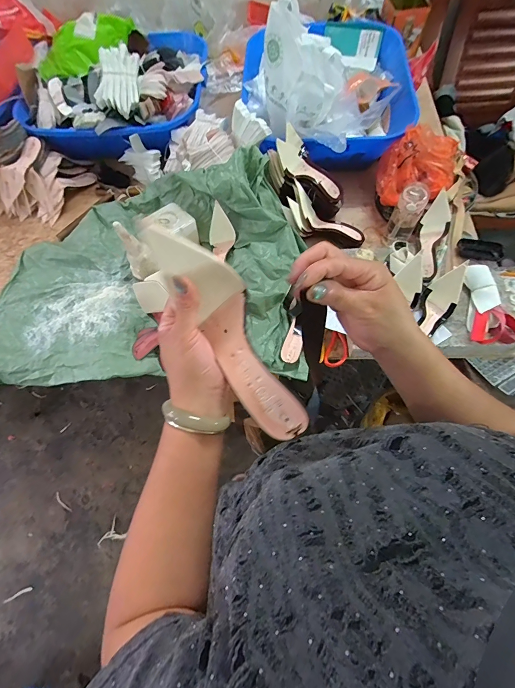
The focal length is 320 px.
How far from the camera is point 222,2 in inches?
51.72

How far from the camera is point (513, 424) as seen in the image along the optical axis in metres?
0.370

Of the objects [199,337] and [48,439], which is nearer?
[199,337]

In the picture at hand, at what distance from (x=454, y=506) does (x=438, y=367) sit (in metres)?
0.155

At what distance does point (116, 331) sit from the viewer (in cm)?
85.6

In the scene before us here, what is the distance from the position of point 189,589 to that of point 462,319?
79.8cm

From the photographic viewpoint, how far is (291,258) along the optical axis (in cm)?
88.5

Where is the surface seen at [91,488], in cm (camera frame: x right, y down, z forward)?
(-71.9, 62.4, 140.4)

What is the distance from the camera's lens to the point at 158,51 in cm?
116.8

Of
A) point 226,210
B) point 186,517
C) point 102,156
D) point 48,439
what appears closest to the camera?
point 186,517

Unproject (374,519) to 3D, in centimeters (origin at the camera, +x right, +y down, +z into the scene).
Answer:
(8.0, 12.0, 22.3)

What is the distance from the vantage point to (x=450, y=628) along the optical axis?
0.158m

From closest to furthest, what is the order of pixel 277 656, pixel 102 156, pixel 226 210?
pixel 277 656 → pixel 226 210 → pixel 102 156

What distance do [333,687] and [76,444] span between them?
1.609 meters

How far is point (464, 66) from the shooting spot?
141.4 cm

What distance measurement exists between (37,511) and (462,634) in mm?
1681

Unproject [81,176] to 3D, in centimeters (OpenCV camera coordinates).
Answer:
(-59.3, -56.4, 109.7)

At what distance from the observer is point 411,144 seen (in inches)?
34.27

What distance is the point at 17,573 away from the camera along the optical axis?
1.262m

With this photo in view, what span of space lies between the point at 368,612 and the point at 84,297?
98.1cm

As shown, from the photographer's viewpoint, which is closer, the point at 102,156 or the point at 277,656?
the point at 277,656

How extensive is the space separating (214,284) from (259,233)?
2.113ft

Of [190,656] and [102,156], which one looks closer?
[190,656]
